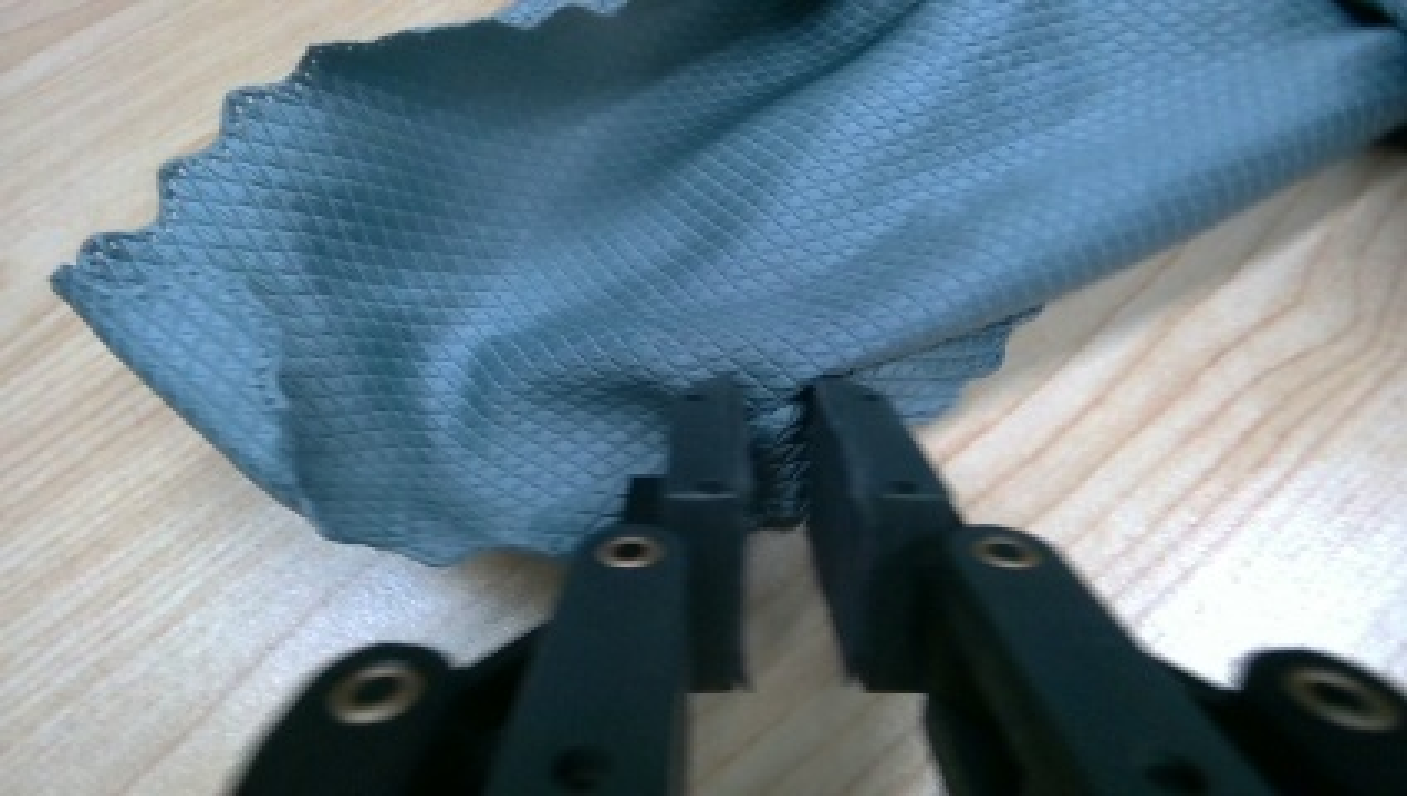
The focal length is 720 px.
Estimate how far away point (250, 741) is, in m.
0.10
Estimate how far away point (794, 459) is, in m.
0.10
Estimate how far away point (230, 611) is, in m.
0.11
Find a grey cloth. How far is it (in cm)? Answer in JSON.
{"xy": [555, 210], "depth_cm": 11.3}
